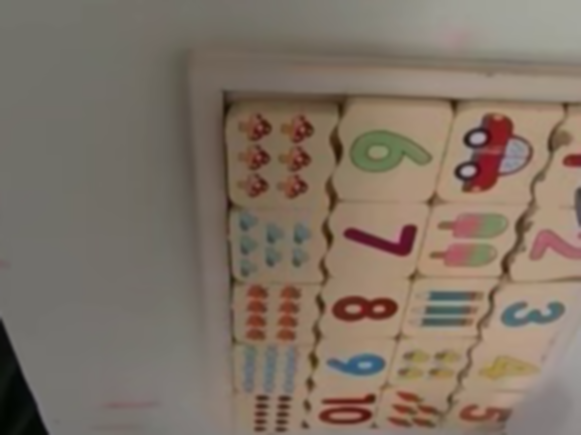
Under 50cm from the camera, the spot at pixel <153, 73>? Yes
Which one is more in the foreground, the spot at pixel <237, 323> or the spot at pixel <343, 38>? The spot at pixel <343, 38>
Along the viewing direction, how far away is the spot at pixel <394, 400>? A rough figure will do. 33cm
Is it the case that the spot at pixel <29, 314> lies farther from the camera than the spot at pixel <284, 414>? No
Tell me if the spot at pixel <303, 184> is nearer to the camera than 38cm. Yes
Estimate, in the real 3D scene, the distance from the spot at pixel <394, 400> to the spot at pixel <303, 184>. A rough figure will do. 13cm
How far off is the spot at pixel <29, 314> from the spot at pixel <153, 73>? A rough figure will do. 12cm
